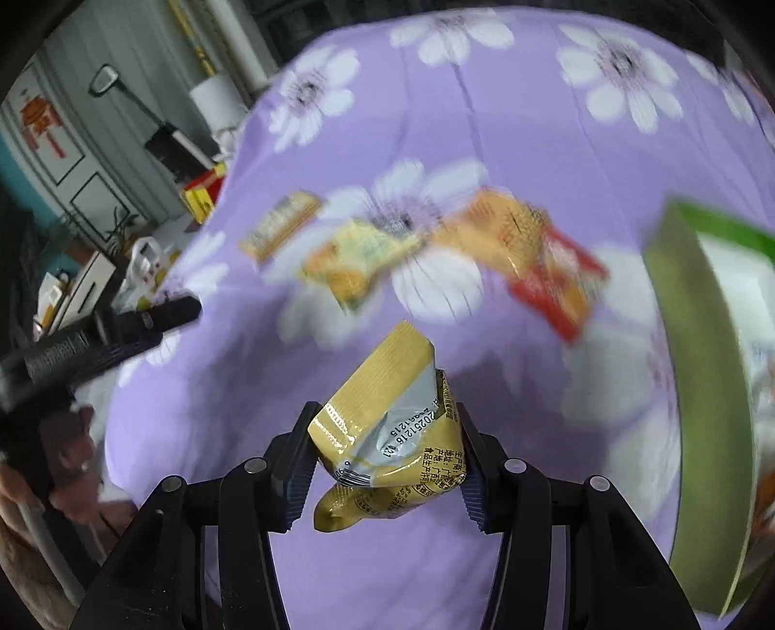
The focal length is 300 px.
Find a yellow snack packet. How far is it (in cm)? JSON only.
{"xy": [383, 436], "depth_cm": 8.3}
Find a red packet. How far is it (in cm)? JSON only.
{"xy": [566, 278], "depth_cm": 17.8}
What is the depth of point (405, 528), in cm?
14.5
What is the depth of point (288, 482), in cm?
7.0
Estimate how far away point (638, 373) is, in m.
0.146
